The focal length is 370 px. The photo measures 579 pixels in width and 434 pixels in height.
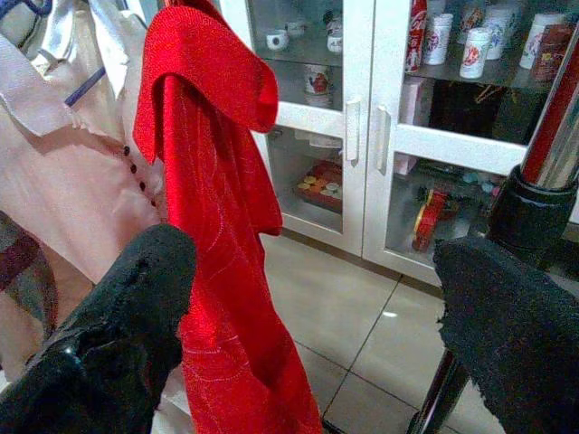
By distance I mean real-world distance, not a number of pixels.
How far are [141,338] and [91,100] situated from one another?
1.230ft

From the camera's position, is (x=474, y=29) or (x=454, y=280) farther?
(x=474, y=29)

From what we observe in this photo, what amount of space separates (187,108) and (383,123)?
65.5 centimetres

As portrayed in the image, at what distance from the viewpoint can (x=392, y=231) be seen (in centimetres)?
97.3

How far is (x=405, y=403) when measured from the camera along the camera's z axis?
815mm

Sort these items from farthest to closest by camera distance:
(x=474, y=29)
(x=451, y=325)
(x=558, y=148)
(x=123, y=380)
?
(x=474, y=29) → (x=558, y=148) → (x=451, y=325) → (x=123, y=380)

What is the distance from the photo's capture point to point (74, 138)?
32.3cm

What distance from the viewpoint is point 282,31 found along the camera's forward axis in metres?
0.89

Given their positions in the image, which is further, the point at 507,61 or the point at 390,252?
the point at 390,252

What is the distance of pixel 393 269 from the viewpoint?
1.10m

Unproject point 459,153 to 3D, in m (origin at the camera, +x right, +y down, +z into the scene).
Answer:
(0.343, -0.115, 0.743)

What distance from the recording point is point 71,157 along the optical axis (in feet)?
1.05

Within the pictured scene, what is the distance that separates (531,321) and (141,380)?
0.07 meters

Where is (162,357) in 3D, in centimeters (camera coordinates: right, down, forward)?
(-2.4, 2.8, 6.9)

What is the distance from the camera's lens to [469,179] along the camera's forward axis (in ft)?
2.67

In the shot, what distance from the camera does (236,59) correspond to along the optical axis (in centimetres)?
21.9

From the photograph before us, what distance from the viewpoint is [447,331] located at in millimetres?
96

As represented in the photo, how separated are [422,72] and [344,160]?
0.27 m

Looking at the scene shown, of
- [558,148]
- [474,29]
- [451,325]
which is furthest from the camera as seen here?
[474,29]

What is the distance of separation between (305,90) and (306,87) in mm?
14

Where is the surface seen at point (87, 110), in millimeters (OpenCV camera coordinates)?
(-201, -99, 367)

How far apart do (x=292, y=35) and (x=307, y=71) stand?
0.304 ft

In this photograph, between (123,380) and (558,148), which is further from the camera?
(558,148)
